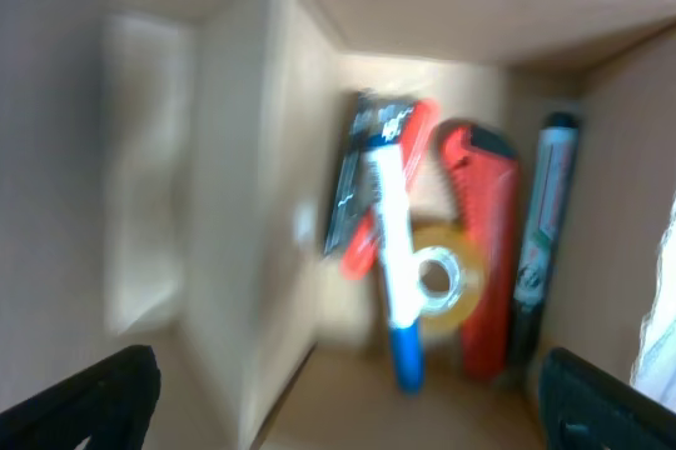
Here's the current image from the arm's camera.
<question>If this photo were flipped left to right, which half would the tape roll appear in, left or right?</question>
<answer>left</answer>
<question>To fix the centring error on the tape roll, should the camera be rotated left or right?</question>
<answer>right</answer>
